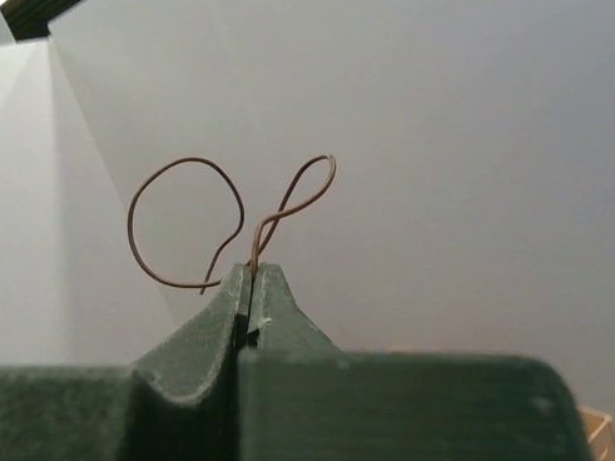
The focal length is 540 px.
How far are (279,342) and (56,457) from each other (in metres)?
0.06

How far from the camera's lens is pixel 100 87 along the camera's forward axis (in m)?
1.03

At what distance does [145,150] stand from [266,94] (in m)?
0.31

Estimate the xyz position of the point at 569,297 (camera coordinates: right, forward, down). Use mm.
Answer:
(358, 762, 91)

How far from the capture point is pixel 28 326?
36.20 inches

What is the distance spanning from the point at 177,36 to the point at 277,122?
0.765ft

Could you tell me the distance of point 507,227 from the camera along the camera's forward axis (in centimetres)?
76.4

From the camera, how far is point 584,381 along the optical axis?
79.9 cm

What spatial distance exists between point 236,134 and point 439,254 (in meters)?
0.39

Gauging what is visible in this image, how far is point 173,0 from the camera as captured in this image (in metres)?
0.88

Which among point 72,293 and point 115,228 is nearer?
point 72,293

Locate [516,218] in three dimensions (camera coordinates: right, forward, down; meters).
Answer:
(0.284, 0.752, -0.017)

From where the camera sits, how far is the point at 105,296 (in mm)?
1052

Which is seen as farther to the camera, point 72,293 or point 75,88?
point 75,88

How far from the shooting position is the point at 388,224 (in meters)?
0.85

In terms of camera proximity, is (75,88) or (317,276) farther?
(75,88)

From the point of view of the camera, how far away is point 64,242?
99.6cm

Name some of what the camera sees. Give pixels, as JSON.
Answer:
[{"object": "brown cable", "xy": [183, 218]}]
